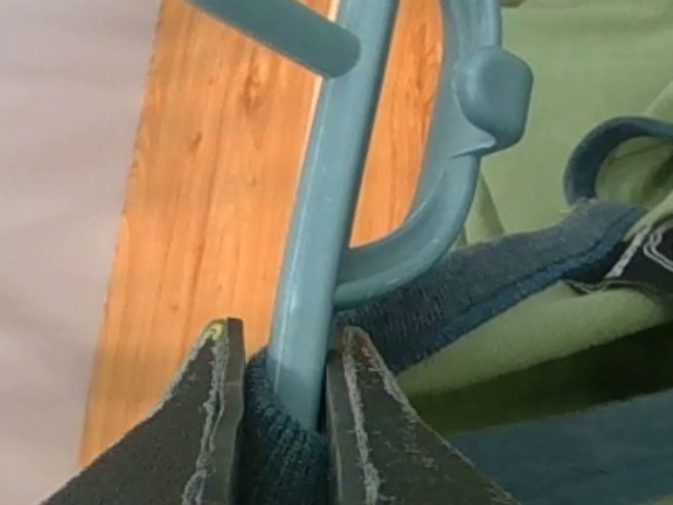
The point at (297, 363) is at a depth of 13.0 centimetres.
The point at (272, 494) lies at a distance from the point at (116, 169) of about 88.6 centimetres.
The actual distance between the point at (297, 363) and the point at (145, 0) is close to 94.6 centimetres.
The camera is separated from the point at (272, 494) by 12.3 centimetres.
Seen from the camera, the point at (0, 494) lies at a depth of 86.2 centimetres.
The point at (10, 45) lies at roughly 90.4 centimetres from the camera.
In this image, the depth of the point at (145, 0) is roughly 102.3 centimetres.
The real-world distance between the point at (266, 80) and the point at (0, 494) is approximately 40.3 centimetres.
